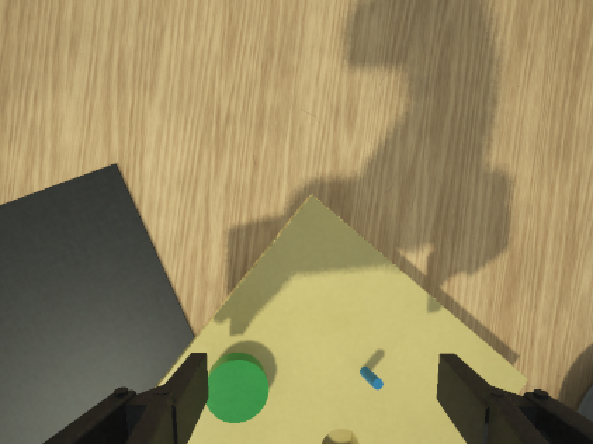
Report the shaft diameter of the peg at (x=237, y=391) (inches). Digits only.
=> 1.4
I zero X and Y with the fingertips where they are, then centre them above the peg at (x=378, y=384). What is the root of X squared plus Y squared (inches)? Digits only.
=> 1.7
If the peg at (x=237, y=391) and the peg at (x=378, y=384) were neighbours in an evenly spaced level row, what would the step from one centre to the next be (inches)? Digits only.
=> 3.1
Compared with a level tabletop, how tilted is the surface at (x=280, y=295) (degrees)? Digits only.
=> 0
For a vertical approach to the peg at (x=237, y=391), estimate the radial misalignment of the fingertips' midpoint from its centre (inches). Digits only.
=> 1.7
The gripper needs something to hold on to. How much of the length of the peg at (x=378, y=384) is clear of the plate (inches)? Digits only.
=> 0.9
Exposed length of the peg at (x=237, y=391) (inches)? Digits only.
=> 0.6
